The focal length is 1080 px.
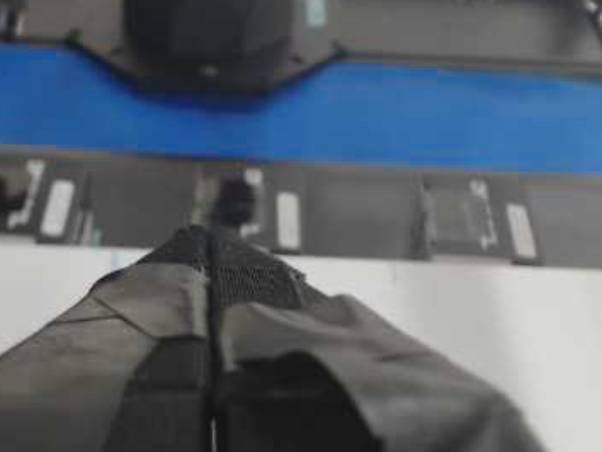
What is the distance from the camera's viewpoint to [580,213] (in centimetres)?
62.8

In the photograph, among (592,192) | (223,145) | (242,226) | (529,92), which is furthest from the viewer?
(529,92)

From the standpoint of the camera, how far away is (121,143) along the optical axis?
0.703 m

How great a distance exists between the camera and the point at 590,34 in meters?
0.909

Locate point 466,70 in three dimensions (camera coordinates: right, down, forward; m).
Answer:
(0.125, -0.118, 0.829)

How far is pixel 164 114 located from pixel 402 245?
0.228m

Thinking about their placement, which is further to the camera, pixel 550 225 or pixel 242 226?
pixel 550 225

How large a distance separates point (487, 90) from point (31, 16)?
1.155 ft

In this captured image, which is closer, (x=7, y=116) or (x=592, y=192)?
(x=592, y=192)

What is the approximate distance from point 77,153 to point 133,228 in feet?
0.238

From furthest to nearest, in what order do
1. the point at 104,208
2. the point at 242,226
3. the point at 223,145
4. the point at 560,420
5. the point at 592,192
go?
the point at 223,145 > the point at 592,192 > the point at 104,208 > the point at 242,226 > the point at 560,420

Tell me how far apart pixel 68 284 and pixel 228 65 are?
1.441 feet

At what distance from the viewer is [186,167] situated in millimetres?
601

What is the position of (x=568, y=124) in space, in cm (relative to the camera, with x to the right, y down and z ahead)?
(19.0, -7.2, 78.3)

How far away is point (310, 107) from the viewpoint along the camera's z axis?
30.06 inches

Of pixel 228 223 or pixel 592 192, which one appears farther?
pixel 592 192

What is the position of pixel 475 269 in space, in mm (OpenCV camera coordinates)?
(63, 16, 395)

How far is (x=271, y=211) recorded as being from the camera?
490 mm

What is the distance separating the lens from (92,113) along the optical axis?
727 millimetres

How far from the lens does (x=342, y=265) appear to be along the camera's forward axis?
1.270 ft

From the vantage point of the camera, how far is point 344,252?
1.883ft

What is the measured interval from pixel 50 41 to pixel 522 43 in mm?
377

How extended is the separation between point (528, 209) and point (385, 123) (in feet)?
0.835
